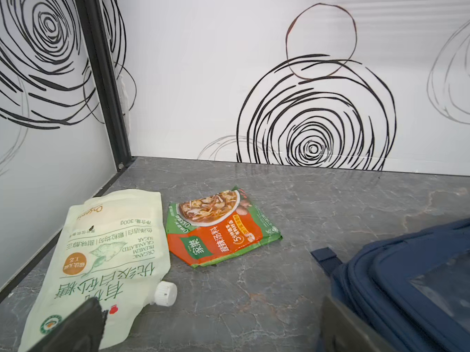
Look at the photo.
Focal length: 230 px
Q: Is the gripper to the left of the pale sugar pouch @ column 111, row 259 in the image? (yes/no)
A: no
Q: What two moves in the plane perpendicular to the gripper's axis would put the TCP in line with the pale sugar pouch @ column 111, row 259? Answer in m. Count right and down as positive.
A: (-0.117, 0.121)
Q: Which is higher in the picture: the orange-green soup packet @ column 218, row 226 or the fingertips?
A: the orange-green soup packet @ column 218, row 226
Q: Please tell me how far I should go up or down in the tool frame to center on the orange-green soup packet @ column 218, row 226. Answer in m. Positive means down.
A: 0.116
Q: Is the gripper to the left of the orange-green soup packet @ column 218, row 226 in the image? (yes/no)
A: yes
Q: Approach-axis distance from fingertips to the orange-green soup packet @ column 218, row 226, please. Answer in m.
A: 0.196
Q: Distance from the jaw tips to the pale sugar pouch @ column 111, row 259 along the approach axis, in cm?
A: 14.5
